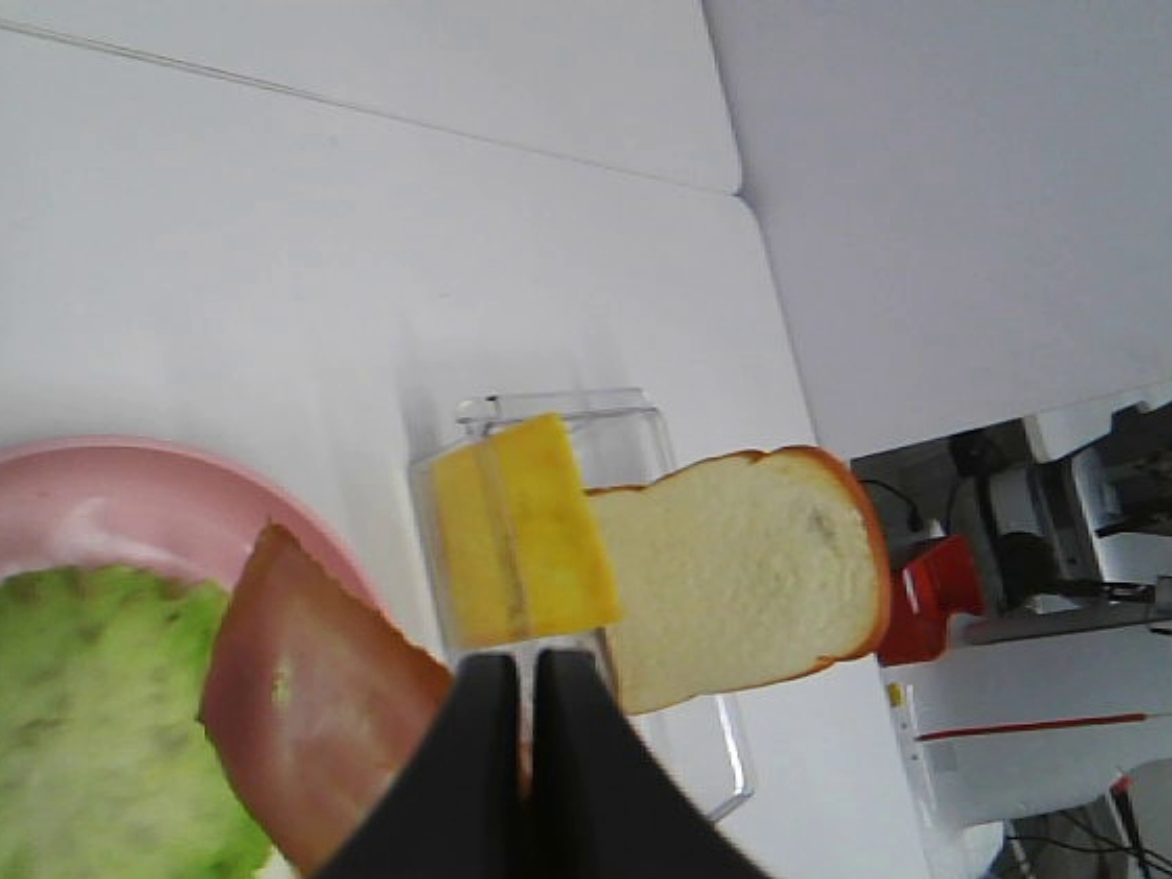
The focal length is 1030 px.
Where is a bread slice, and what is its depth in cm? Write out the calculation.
Pixel: (746, 558)
Endpoints: (714, 460), (765, 684)
Apparent size = √((765 - 714)² + (684 - 460)²) = 230 px
Real size ≈ 10.1 cm
Distance from the camera = focal length × real size / apparent size = 1030 × 10.1 / 230 = 45.2 cm
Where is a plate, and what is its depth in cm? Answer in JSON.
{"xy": [172, 510], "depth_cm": 33.0}
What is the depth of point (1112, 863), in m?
3.083
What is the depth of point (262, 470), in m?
0.378
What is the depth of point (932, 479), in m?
3.421
